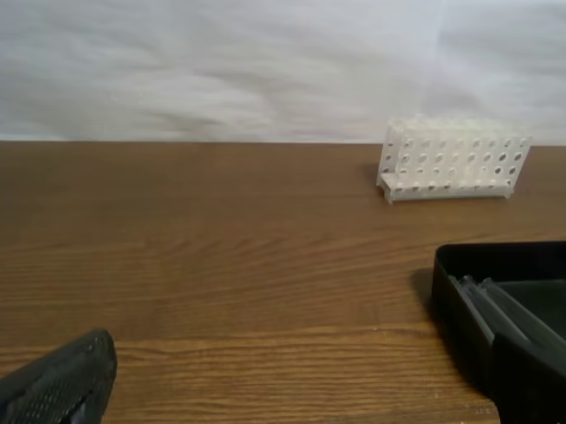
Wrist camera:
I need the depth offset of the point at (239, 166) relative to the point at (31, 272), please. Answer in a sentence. With the point at (31, 272) set to zero depth, the point at (239, 166) sits at 194 mm.
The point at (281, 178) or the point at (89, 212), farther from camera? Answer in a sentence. Given the point at (281, 178) and the point at (89, 212), the farther one from the lens is the point at (281, 178).
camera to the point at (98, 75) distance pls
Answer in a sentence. The camera sees the point at (98, 75) at a depth of 555 mm.
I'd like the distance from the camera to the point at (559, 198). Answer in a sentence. The point at (559, 198) is at a depth of 504 mm.
